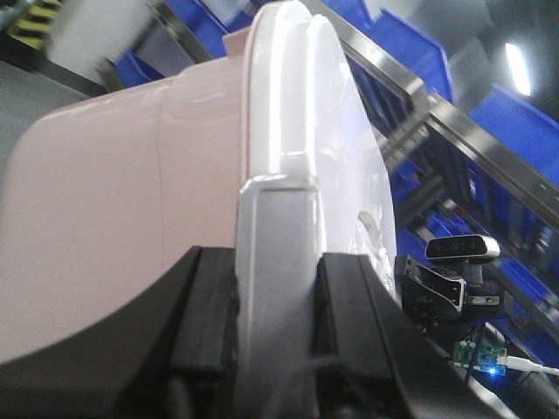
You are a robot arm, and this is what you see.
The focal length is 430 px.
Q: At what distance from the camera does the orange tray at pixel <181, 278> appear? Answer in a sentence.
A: This photo doesn't show any orange tray.
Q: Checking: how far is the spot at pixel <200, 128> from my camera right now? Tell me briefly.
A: Close to 6.5 in.
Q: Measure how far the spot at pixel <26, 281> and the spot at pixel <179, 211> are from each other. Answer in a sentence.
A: They're about 3.8 in apart.
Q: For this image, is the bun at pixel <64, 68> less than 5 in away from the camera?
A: I can't find the bun in this picture.
